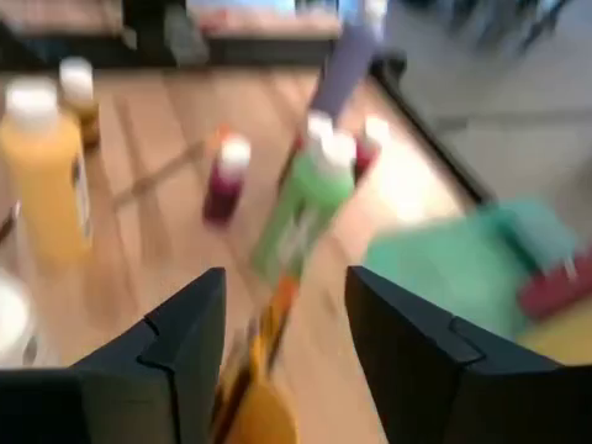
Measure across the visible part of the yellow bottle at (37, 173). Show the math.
Real size ≈ 4.8 cm
Opposite edges: (13, 182), (82, 158)
Size in the image = √((82 - 13)² + (182 - 158)²) = 73 px
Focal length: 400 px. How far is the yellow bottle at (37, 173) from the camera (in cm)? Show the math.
Depth = focal length × real size / size in the image = 400 × 4.8 / 73 = 26.3 cm
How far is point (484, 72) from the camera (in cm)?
277.1
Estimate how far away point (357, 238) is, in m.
0.451
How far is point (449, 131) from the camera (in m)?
2.224
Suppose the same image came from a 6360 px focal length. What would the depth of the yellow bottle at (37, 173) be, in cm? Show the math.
Depth = focal length × real size / size in the image = 6360 × 4.8 / 73 = 418.2 cm
